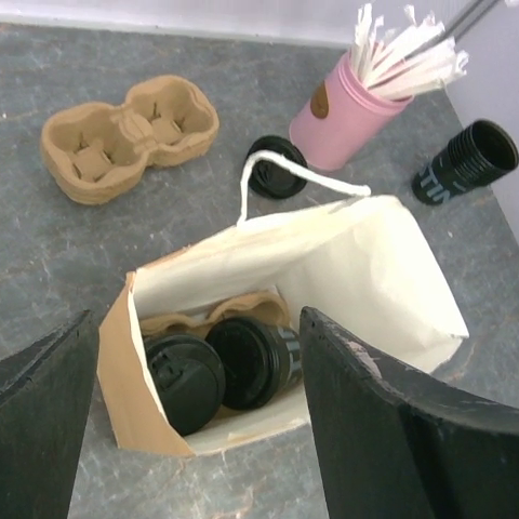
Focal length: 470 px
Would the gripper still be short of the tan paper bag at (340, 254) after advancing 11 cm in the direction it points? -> yes
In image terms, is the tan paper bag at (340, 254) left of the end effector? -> no
